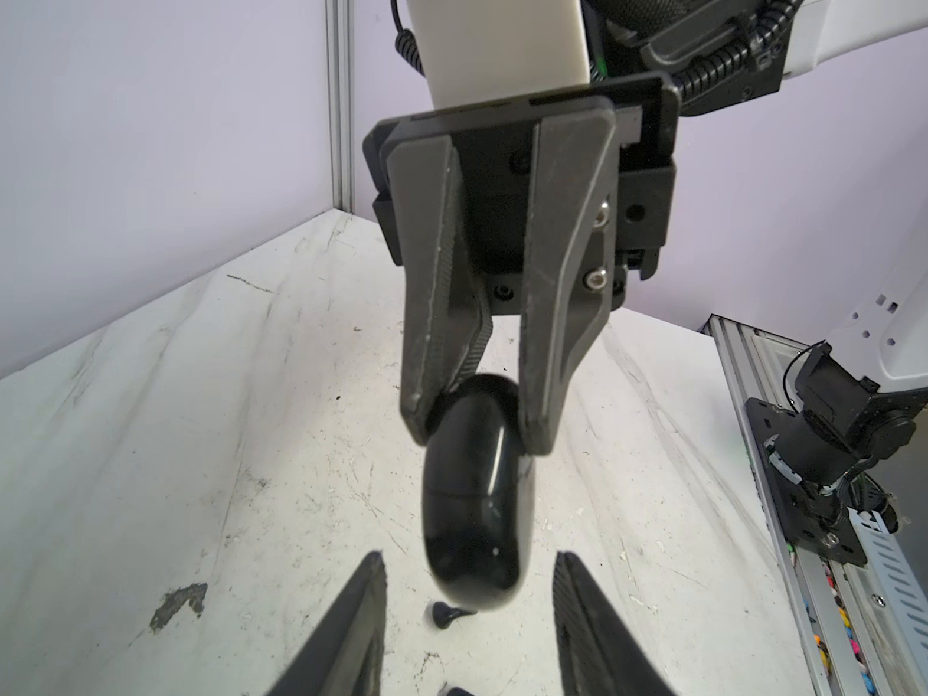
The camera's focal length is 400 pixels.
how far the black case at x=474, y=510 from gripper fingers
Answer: Measured at the fingertips, my distance to the black case at x=474, y=510 is 2.9 cm.
